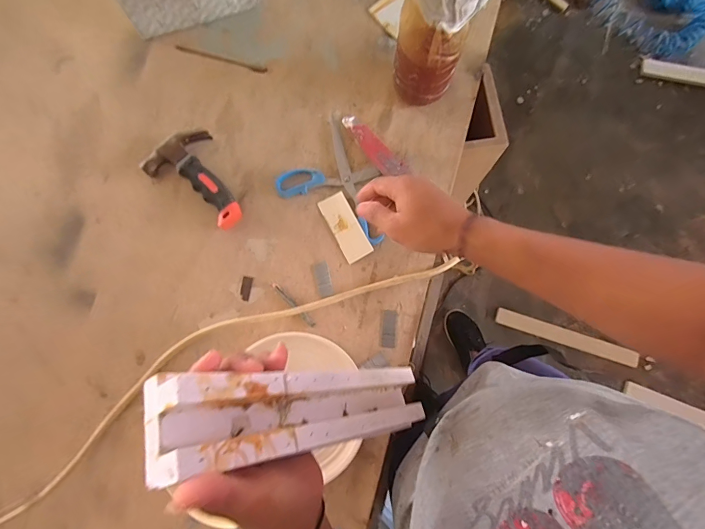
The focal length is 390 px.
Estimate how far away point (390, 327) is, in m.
0.521
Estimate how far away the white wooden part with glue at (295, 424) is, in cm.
31.3
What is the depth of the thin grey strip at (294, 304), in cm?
53.2
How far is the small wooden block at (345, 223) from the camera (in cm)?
54.7
